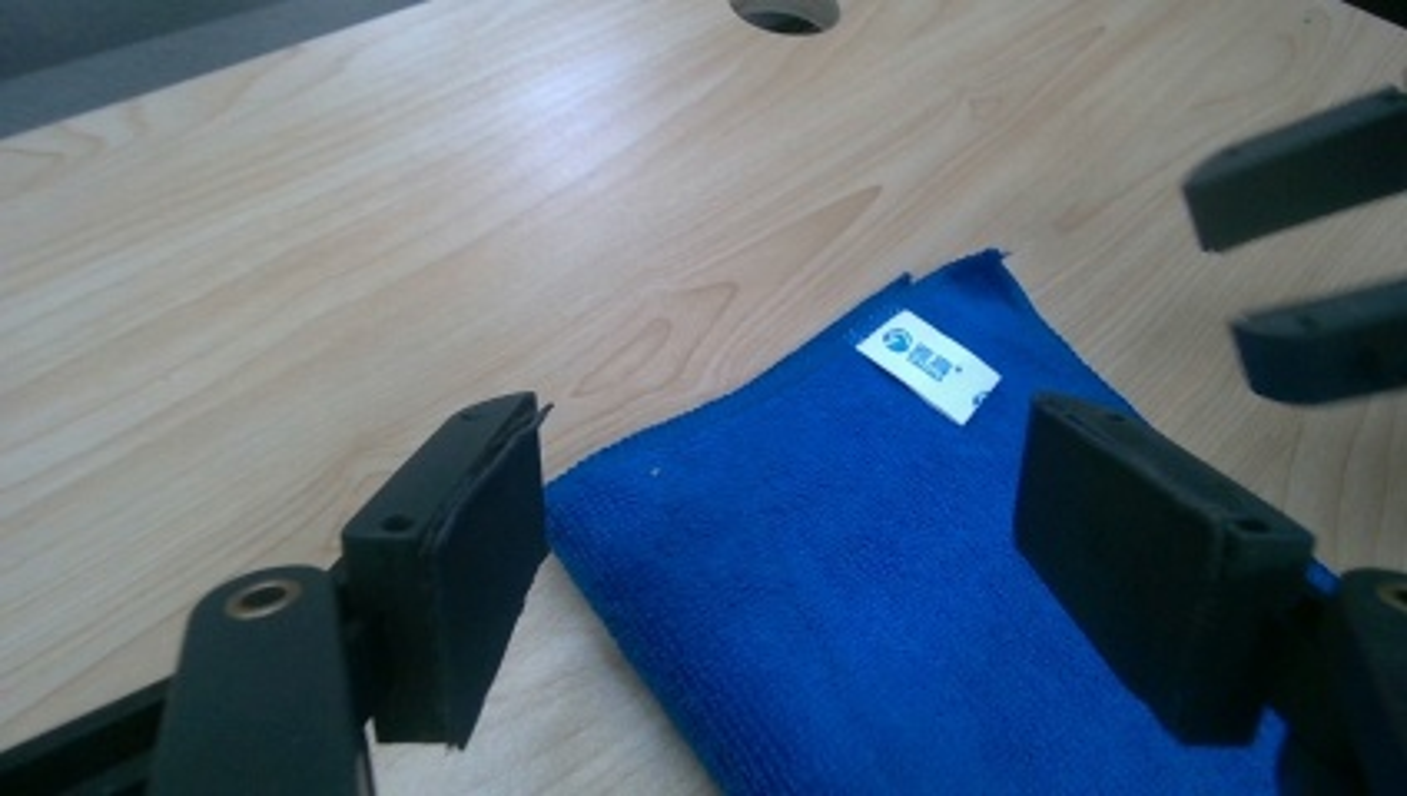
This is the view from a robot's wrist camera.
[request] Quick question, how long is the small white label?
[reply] Estimated 3.3 cm.
